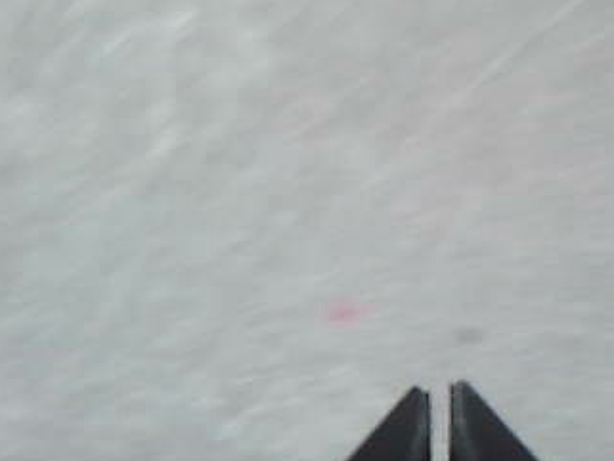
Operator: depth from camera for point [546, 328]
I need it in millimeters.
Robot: 239 mm
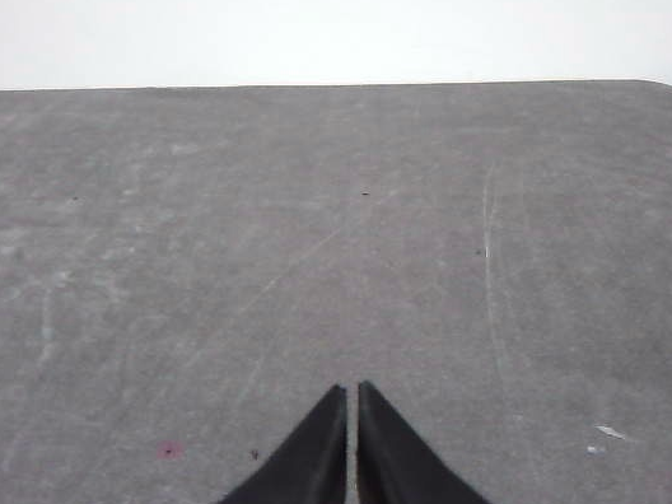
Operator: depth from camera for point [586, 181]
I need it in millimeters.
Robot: 467 mm
